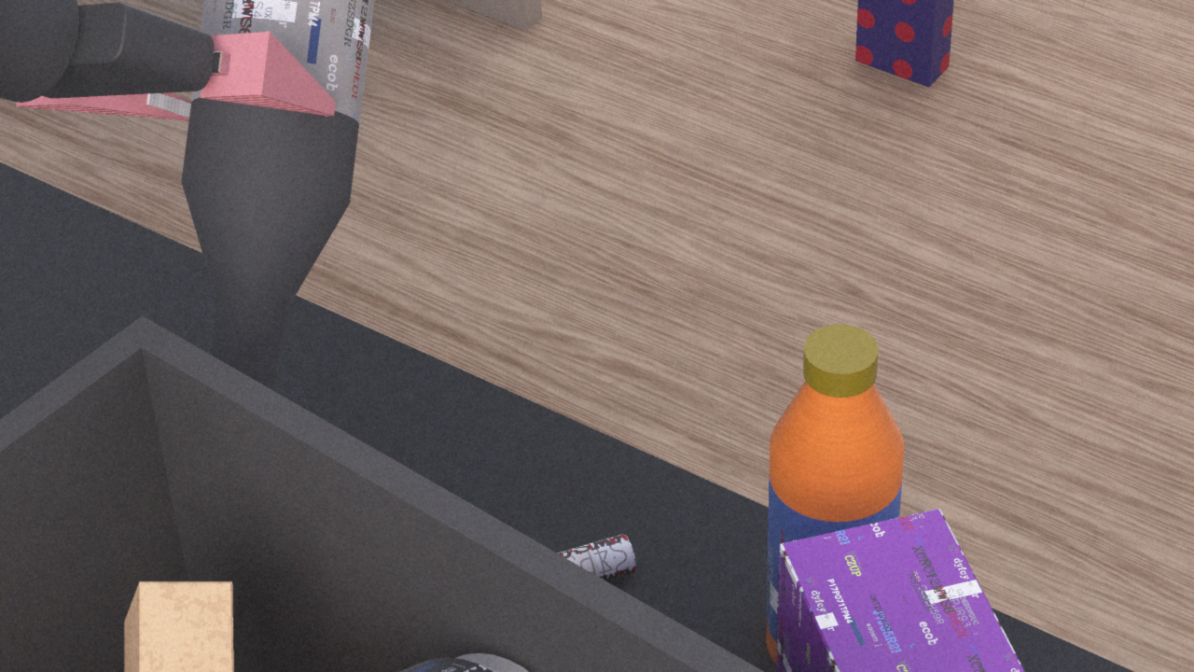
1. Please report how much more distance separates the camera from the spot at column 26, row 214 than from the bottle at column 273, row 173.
28 centimetres
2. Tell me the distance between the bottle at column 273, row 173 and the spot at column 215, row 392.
18 centimetres
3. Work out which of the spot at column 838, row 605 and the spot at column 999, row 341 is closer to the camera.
the spot at column 838, row 605
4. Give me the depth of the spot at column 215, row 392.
96 centimetres
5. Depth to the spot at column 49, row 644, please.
101 centimetres
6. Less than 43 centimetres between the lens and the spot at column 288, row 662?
no
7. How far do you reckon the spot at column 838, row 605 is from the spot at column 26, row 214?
63 centimetres
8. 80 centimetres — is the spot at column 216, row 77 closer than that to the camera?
no
